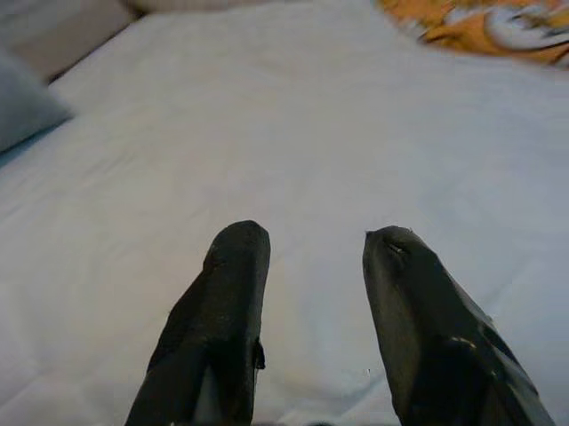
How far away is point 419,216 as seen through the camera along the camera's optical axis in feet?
1.164

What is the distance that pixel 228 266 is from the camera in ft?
0.248

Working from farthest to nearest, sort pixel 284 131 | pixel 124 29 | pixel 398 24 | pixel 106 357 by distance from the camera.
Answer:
pixel 124 29
pixel 398 24
pixel 284 131
pixel 106 357

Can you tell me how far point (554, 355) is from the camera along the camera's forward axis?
264 mm

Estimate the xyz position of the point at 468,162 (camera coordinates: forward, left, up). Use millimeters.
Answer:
(403, -200, 59)

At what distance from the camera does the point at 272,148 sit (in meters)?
0.479

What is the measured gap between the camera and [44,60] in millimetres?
808

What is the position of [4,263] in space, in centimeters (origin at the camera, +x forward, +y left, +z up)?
(38.4, 30.2, -5.0)

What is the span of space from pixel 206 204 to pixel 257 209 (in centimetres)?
6.2

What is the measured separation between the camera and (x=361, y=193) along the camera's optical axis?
391mm

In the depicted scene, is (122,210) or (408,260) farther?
(122,210)

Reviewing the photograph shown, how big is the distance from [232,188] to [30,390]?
0.265 meters

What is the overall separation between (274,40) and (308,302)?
2.356 ft

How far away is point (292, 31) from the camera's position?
861mm

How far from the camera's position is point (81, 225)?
0.413m

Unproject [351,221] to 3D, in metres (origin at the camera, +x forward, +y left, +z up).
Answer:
(0.363, -0.062, -0.006)

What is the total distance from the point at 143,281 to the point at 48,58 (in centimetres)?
74.6

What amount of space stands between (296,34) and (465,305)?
89.2 centimetres

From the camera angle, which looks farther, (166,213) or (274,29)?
(274,29)

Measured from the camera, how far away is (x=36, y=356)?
318 mm

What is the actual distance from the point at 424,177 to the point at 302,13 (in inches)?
29.14

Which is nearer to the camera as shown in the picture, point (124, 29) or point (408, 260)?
point (408, 260)

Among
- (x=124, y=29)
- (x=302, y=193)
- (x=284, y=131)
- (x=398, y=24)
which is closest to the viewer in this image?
(x=302, y=193)
